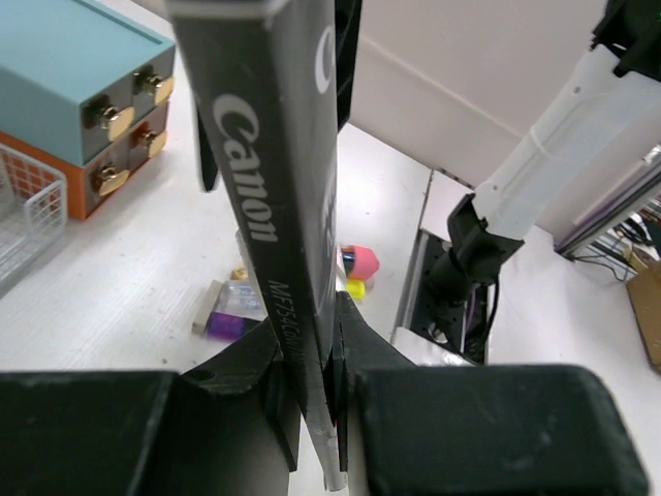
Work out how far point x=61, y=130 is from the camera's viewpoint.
341 millimeters
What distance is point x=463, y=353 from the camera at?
515 millimeters
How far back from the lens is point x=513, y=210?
428 millimeters
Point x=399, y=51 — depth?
684 millimeters
